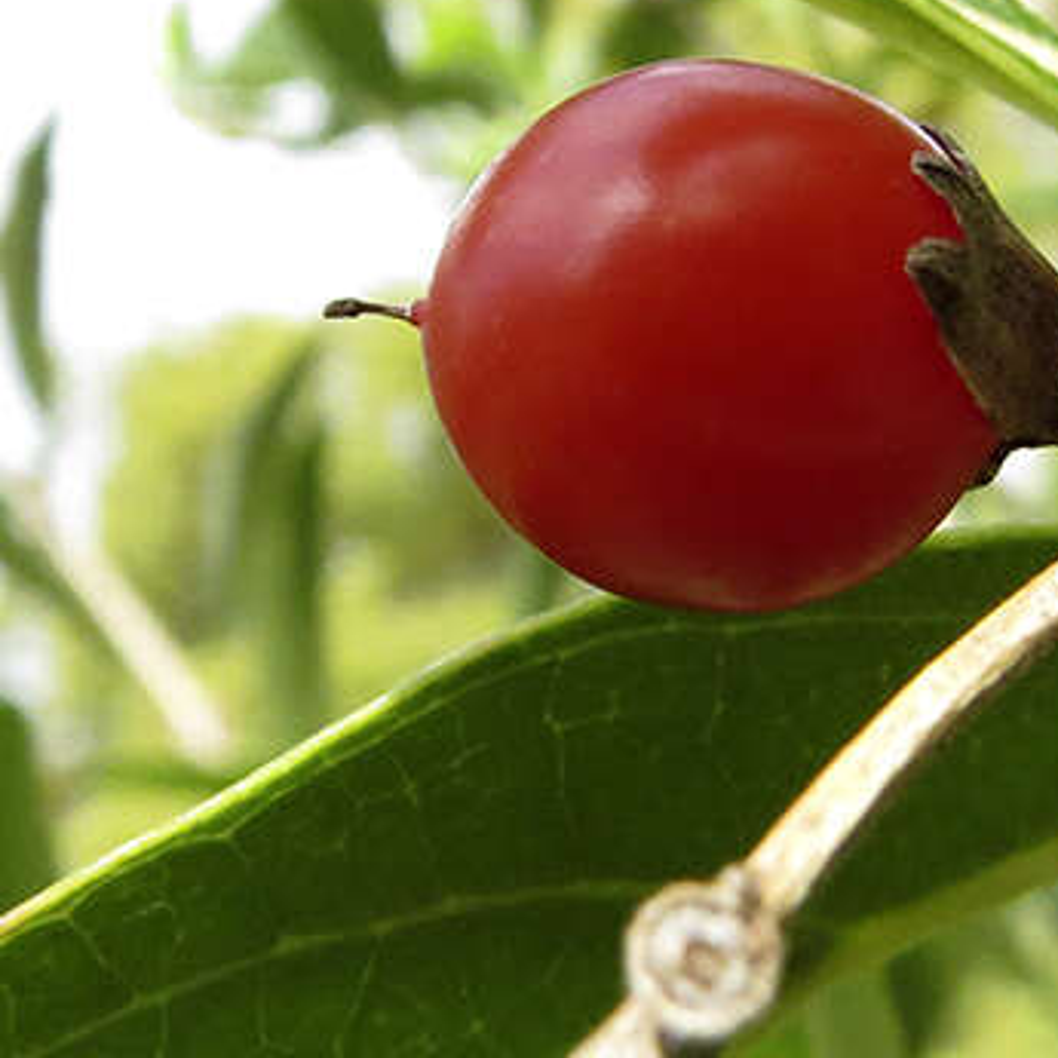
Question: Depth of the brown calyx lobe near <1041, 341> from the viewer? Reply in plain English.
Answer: The brown calyx lobe near <1041, 341> sits about 7.7cm away.

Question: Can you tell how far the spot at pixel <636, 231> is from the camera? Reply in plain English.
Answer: Around 7.9cm.

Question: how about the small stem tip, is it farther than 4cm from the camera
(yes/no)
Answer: Yes

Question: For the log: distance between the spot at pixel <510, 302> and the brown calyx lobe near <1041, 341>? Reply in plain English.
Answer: It's about 1.2cm.

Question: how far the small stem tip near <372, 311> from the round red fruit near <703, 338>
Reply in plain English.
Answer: Around 1.7cm.

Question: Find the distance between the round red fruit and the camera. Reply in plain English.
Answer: It's 7.8cm away.

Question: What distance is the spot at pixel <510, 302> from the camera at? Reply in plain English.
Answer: 8.0cm.

